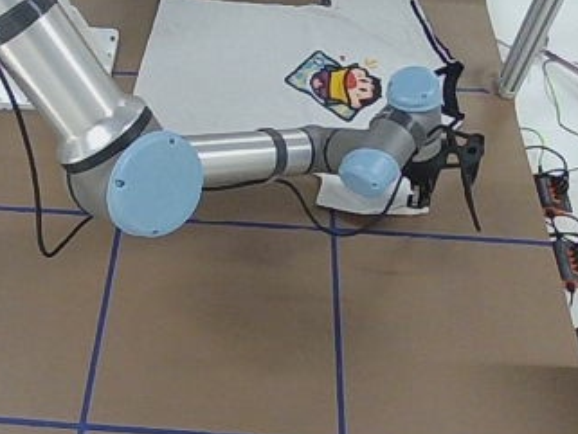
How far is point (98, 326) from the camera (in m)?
1.122
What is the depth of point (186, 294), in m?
1.155
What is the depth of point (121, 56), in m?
1.517
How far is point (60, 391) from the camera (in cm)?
105.7
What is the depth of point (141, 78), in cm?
147.0
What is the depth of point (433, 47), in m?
1.532
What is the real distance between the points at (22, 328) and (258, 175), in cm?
47.5
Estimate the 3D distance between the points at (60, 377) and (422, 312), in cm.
61.7
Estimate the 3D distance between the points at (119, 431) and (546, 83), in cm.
130.9
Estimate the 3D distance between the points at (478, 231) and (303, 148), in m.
0.438
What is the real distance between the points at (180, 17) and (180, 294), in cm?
76.4
